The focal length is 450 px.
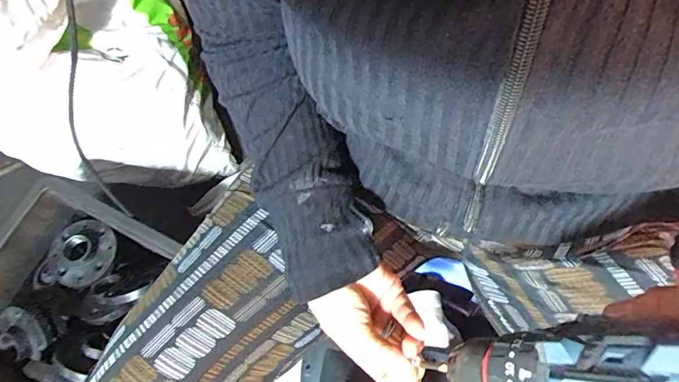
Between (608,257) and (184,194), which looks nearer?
(608,257)

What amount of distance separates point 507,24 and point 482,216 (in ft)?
0.497

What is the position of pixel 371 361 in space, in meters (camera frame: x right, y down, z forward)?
(0.026, 0.136, 0.355)

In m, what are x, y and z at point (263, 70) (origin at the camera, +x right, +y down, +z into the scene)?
(-0.060, -0.096, 0.355)

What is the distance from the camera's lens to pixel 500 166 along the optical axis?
0.216 metres

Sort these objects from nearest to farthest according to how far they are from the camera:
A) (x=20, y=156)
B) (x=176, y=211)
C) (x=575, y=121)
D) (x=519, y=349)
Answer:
(x=575, y=121) → (x=519, y=349) → (x=176, y=211) → (x=20, y=156)

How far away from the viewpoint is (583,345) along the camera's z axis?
0.647 feet

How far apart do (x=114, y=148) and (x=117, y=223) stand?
0.397ft

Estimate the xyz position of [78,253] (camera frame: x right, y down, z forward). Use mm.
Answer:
(-380, 91, 649)

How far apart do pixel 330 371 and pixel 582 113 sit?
0.414 m

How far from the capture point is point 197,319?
37.1 cm

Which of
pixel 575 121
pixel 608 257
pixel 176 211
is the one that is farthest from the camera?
pixel 176 211

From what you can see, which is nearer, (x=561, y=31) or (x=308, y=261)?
(x=561, y=31)

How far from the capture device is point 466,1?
16.3cm

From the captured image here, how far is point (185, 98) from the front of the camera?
766 millimetres

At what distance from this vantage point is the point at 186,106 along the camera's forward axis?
0.768 m

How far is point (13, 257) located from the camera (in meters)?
0.619

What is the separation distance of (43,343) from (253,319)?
0.395m

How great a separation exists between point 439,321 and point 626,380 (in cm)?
35.7

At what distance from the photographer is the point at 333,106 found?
1.033ft

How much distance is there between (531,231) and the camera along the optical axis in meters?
0.291

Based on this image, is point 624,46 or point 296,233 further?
point 296,233

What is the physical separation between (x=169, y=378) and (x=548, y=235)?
0.304m
